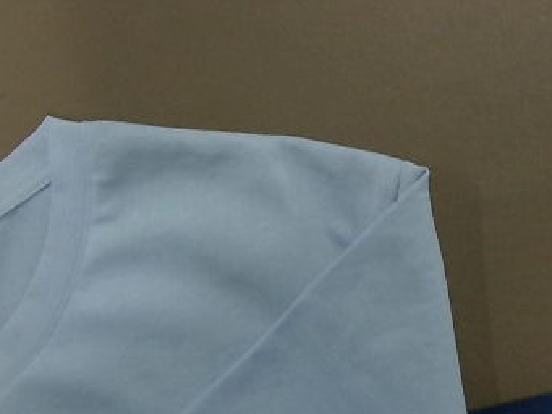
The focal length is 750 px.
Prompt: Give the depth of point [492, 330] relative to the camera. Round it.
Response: around 0.28 metres

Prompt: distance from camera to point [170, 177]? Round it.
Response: around 0.32 metres

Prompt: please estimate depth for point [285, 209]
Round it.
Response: around 0.30 metres

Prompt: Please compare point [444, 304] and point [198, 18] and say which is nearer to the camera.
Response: point [444, 304]

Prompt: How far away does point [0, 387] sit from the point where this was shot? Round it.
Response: around 0.34 metres

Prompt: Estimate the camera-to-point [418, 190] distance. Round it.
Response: around 0.28 metres

